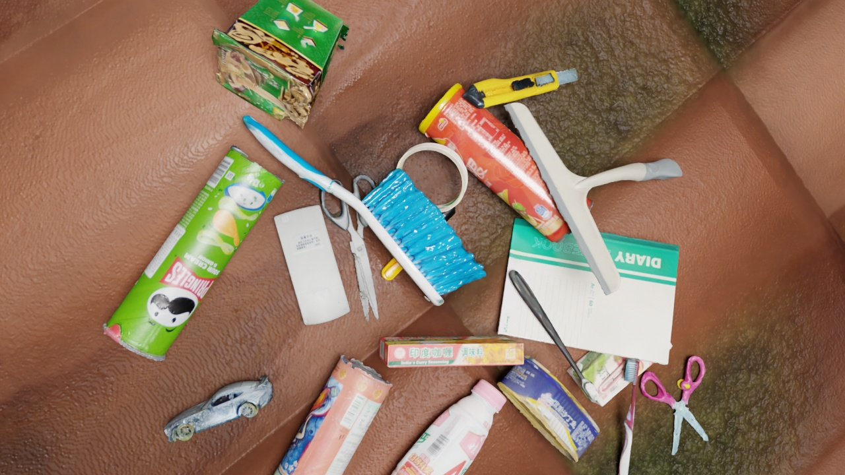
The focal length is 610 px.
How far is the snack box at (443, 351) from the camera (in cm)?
70.4
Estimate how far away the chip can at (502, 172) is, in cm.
71.7
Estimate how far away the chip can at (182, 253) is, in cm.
65.9
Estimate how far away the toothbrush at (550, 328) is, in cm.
72.1
